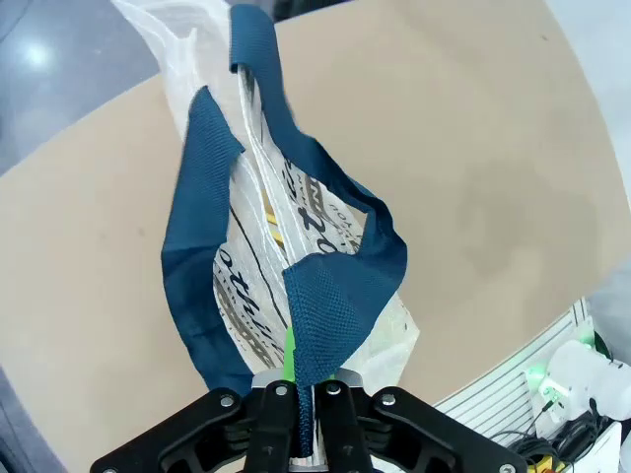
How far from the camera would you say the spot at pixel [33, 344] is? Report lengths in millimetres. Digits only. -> 409
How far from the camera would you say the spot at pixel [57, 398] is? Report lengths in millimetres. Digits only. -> 418
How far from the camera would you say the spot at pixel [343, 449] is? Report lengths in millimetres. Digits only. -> 77
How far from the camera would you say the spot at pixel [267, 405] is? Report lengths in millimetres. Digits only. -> 96
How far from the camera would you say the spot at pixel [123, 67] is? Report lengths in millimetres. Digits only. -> 1113
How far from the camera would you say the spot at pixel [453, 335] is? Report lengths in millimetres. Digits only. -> 501
